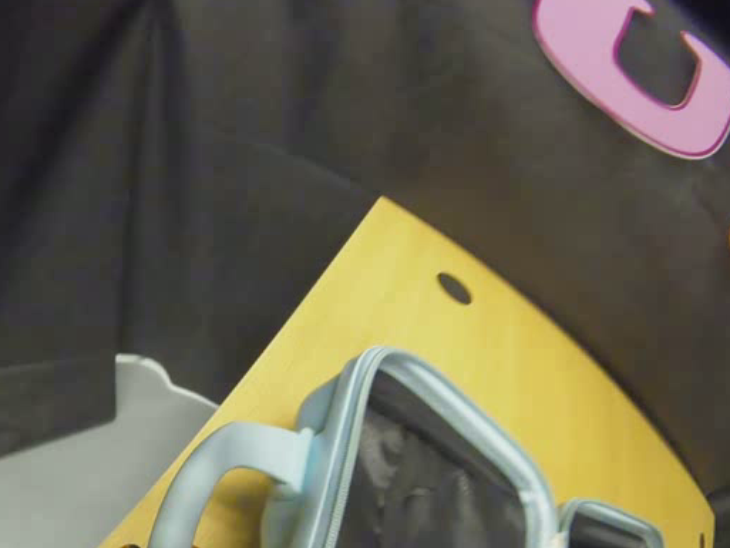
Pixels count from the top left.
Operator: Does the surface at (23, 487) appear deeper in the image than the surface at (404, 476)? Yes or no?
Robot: yes
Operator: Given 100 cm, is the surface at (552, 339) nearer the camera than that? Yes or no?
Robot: yes
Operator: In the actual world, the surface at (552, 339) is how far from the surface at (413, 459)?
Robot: about 46.8 cm
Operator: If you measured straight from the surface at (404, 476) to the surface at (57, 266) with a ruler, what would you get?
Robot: about 59.8 cm
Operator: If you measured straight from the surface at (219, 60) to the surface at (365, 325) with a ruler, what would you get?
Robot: about 45.5 cm
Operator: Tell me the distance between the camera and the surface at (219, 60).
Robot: about 56.4 cm
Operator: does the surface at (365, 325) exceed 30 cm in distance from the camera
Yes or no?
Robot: yes
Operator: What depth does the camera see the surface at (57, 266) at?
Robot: about 57.2 cm
